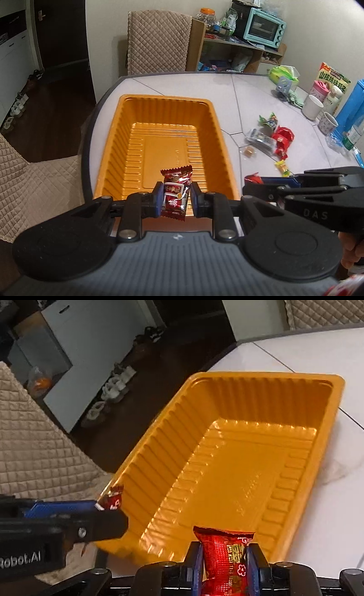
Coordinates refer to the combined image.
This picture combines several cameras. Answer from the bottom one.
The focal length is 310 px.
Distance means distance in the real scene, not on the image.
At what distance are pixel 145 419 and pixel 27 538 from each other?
1.927m

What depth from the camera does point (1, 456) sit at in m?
0.781

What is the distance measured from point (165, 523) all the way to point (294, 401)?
0.713 ft

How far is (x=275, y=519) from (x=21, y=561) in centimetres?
25.2

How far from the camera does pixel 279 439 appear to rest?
38.3 centimetres

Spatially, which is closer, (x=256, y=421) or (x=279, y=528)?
(x=279, y=528)

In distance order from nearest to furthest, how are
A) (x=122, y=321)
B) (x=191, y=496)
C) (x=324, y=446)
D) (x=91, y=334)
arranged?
1. (x=324, y=446)
2. (x=191, y=496)
3. (x=91, y=334)
4. (x=122, y=321)

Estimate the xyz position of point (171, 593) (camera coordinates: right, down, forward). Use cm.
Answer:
(-0.4, 4.3, 8.7)

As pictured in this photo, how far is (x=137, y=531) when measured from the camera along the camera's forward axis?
35.9cm

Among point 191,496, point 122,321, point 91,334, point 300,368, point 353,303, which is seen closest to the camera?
point 191,496

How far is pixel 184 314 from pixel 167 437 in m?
2.976

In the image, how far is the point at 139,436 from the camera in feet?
6.319

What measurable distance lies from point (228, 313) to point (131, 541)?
1339 mm

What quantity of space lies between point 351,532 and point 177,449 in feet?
0.776

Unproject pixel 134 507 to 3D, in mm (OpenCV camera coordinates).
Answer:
(-56, 69, 360)

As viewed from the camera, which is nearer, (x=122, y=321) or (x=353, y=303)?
(x=353, y=303)

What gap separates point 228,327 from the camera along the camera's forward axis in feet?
8.442

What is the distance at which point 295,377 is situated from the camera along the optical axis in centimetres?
35.3

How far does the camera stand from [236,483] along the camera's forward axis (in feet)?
1.185

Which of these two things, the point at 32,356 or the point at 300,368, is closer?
the point at 300,368

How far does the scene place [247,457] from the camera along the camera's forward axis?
0.384 metres

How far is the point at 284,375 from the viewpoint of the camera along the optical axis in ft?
1.193

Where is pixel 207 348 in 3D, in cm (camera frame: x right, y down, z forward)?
(18.9, -80.8, 244.5)
